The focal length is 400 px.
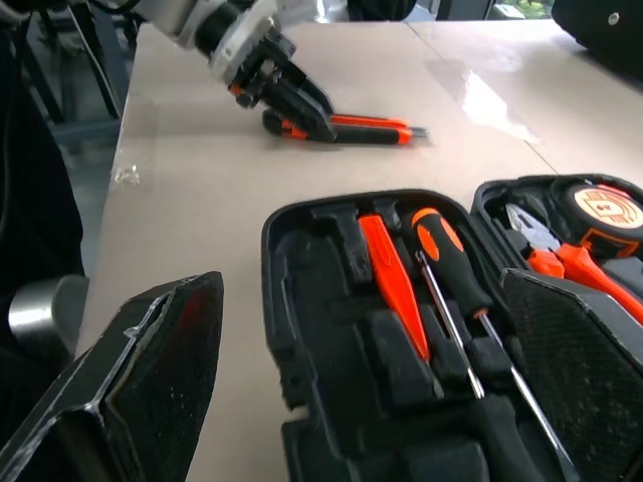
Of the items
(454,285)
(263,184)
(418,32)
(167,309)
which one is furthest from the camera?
(418,32)

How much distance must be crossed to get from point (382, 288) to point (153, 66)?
383 mm

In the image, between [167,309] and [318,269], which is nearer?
[167,309]

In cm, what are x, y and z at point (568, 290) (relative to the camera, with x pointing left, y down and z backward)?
(-4.9, 0.9, -7.6)

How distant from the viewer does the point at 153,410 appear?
0.06 m

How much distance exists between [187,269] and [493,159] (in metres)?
0.27

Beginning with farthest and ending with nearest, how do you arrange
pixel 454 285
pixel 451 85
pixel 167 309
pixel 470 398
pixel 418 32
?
pixel 418 32
pixel 451 85
pixel 454 285
pixel 470 398
pixel 167 309

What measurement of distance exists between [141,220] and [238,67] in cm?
13.7

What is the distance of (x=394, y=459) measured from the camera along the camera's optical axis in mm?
171

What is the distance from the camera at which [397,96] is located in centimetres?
40.7

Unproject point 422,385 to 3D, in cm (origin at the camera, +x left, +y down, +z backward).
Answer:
(-5.2, 6.9, -19.1)

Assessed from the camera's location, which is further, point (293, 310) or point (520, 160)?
point (520, 160)

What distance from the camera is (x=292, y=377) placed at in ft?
0.61

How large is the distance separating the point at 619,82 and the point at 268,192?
1.425 feet

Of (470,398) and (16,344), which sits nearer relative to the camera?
(470,398)

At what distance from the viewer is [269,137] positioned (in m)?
0.35

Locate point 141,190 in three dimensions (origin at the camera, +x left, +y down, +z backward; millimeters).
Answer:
(136, -40, -306)

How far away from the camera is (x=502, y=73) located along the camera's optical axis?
453mm

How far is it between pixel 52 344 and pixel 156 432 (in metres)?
0.34

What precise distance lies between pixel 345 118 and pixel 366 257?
0.16 meters

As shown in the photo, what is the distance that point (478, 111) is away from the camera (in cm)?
39.4

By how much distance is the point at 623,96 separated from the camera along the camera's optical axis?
425 millimetres

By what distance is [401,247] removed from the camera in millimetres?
250
